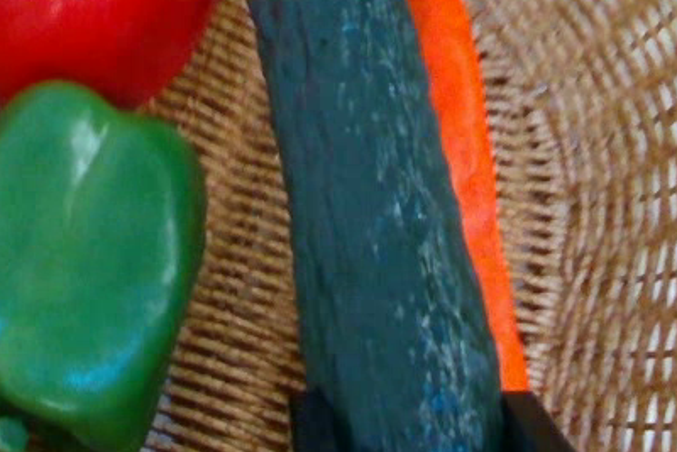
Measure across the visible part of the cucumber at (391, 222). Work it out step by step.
Real span: about 2.9 cm
Opposite edges: (294, 247), (458, 206)
Apparent span = sqrt((458 - 294)^2 + (247 - 206)^2) = 169 px
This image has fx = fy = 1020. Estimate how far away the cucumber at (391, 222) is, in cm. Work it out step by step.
Distance from the camera = focal length * real span / apparent span = 1020 * 2.9 / 169 = 17.5 cm
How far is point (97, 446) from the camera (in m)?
0.229
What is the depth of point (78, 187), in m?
0.228
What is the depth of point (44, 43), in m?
0.244
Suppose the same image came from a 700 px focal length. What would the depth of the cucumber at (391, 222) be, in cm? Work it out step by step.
Distance from the camera = focal length * real span / apparent span = 700 * 2.9 / 169 = 12.0 cm
